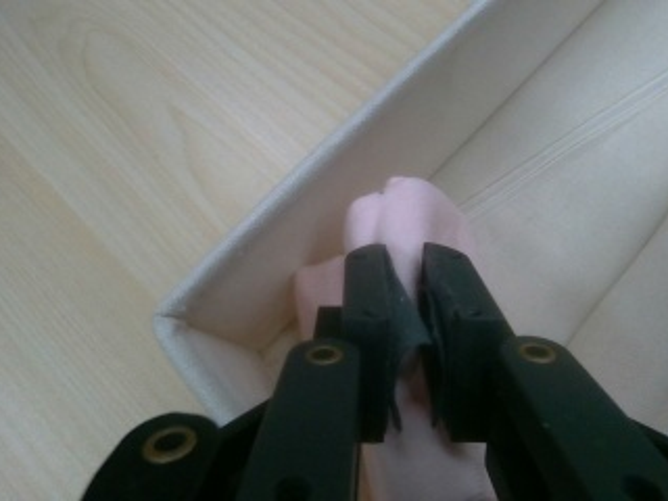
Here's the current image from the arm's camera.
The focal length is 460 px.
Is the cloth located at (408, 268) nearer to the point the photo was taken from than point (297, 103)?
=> yes
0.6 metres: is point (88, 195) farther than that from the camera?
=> no
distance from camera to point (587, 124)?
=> roughly 19.9 centimetres
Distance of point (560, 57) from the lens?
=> roughly 21.0 centimetres
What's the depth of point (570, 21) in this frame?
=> roughly 20.4 centimetres
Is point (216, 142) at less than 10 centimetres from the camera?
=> no
